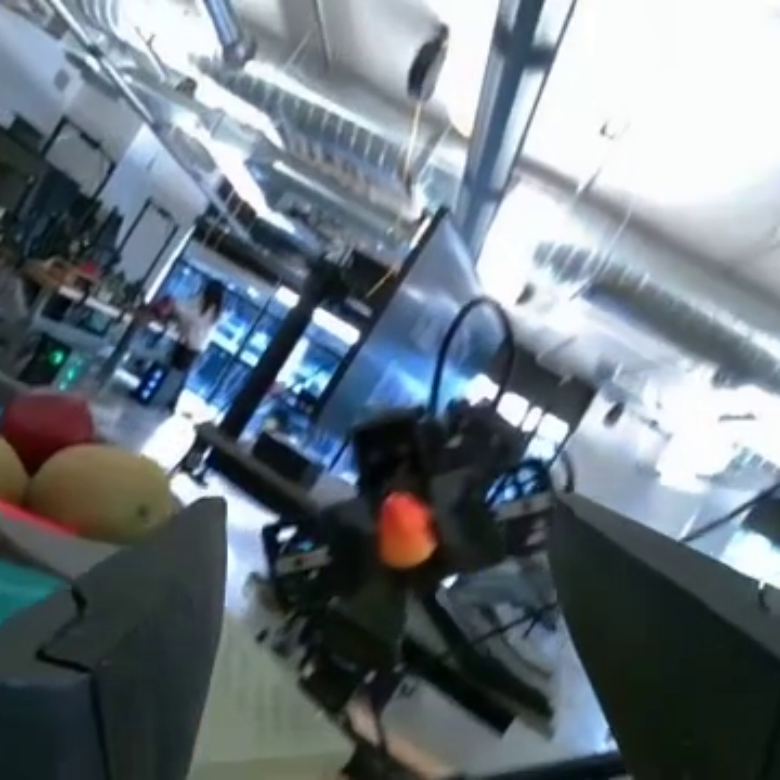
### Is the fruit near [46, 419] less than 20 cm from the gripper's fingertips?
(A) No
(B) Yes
A

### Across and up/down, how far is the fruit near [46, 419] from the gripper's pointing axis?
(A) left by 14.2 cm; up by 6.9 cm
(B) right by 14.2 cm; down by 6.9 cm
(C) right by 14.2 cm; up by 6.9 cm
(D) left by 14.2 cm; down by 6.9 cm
D

